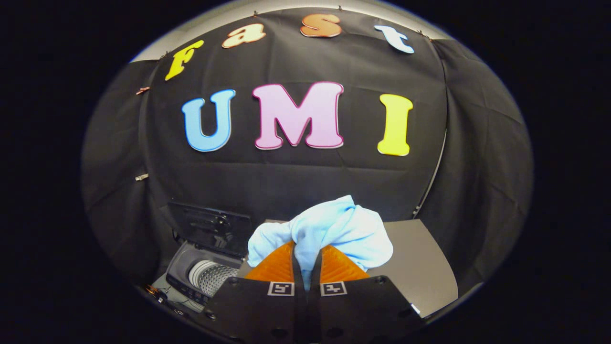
So how far away from us is the grey bench at (420, 267) in this picture?
17.0 cm.
What is the distance between the camera and the spot at (384, 89)?
47.2 cm.
Please give distance of the spot at (193, 154) from the grey bench at (420, 267).
94.1 cm.
Give an estimate of the distance between the spot at (325, 133) and the spot at (307, 239).
51.7 cm.
how far the spot at (333, 97) from the spot at (441, 195)
73.5 cm.
camera to the spot at (325, 133) distance pls
57.1 cm.
Which of these two is further from the camera: the spot at (441, 195), the spot at (307, 239)?
The spot at (441, 195).
Could you estimate how far the spot at (193, 154) is from the camera?
61.6 cm.
